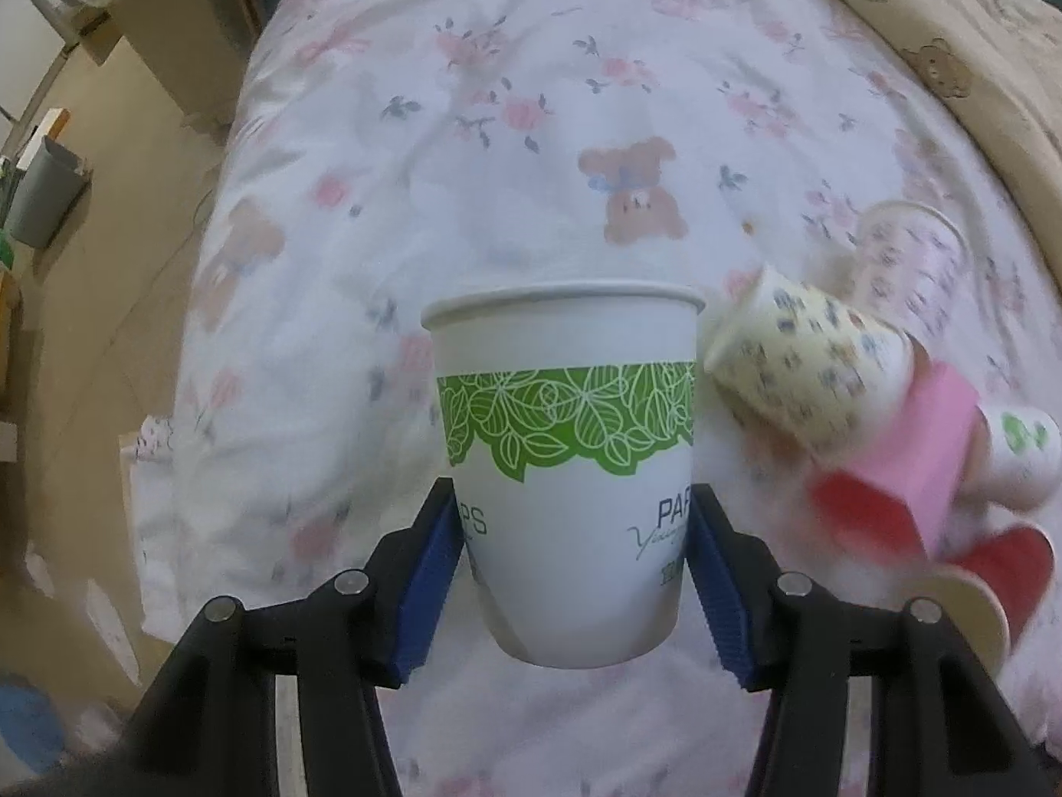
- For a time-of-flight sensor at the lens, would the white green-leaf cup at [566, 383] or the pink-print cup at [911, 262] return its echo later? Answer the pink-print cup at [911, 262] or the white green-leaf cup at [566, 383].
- The pink-print cup.
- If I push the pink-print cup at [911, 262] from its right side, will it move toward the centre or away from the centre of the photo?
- Toward the centre.
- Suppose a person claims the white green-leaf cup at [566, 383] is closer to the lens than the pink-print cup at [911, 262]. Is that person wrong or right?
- Right.
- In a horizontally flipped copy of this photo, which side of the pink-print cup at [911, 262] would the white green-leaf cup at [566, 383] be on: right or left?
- Right.
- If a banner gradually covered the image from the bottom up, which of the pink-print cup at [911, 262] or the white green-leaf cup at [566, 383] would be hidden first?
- The white green-leaf cup.
